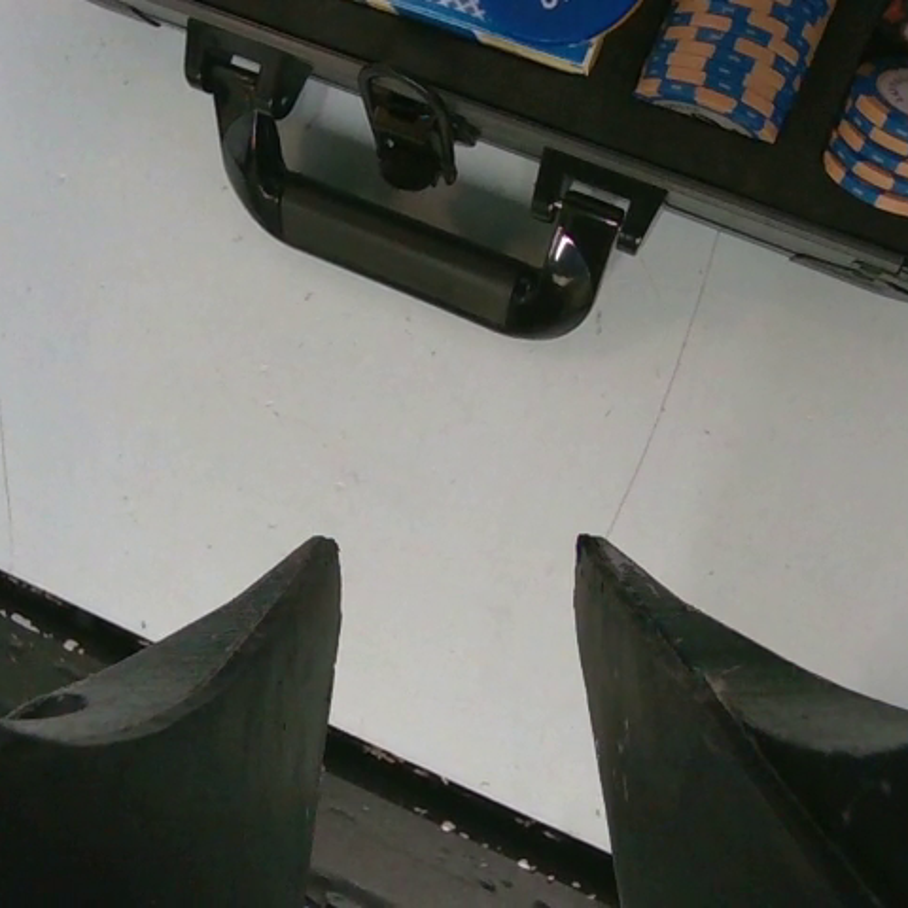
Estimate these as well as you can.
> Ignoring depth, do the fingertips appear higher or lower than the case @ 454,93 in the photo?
lower
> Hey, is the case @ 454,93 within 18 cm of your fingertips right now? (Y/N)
Y
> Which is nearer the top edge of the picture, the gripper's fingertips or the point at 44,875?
the gripper's fingertips
